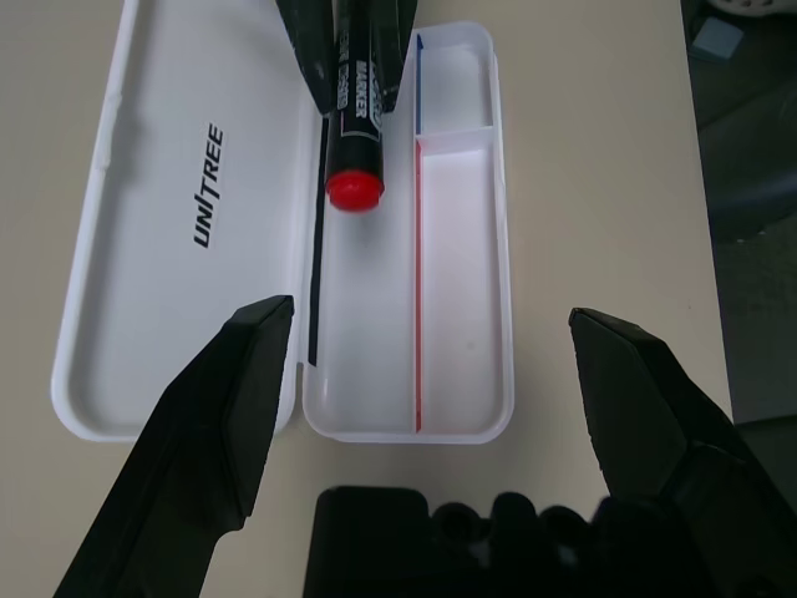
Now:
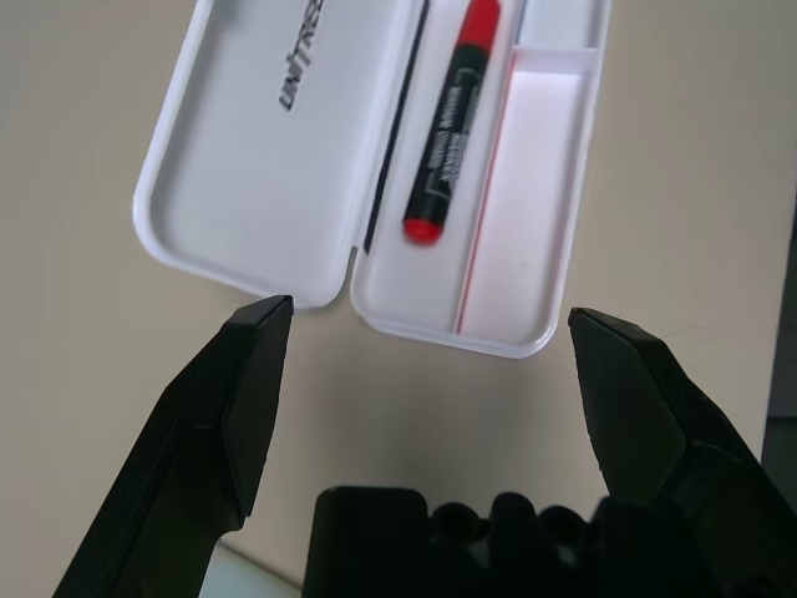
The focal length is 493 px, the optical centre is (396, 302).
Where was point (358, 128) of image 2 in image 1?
[281, 245]
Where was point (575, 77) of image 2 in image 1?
[480, 152]
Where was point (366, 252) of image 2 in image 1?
[313, 365]
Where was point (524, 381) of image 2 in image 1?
[496, 467]
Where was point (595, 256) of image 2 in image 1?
[537, 323]
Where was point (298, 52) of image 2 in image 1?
[205, 189]
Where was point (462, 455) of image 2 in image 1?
hidden
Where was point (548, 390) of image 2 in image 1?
[521, 472]
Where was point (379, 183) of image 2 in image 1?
[312, 293]
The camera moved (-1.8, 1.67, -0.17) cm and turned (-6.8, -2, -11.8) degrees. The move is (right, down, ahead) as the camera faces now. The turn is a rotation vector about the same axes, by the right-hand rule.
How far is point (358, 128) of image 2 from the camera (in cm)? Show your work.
Same point in image 1: (281, 245)
Lens distortion: small
Corrected for the turn = (281, 245) rotated by (6.8, 2, 11.8) degrees = (317, 164)
Shift in x = 317 − 358 = -41 px
Pixels from centre = 317 − 396 = -79 px
Depth = (focal length × move right − pixels from centre × move ahead) / shift = (493 × (-1.8) − (-79) × (-0.17)) / (-41) = (-887.4 − 13.43) / (-41) = -900.83 / (-41) = 22.0 cm
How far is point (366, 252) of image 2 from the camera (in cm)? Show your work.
Same point in image 1: (313, 365)
Lens distortion: small
Corrected for the turn = (313, 365) rotated by (6.8, 2, 11.8) degrees = (326, 290)
Shift in x = 326 − 366 = -40 px
Pixels from centre = 326 − 396 = -70 px
Depth = (focal length × move right − pixels from centre × move ahead) / shift = (493 × (-1.8) − (-70) × (-0.17)) / (-40) = (-887.4 − 11.9) / (-40) = -899.3 / (-40) = 22.5 cm
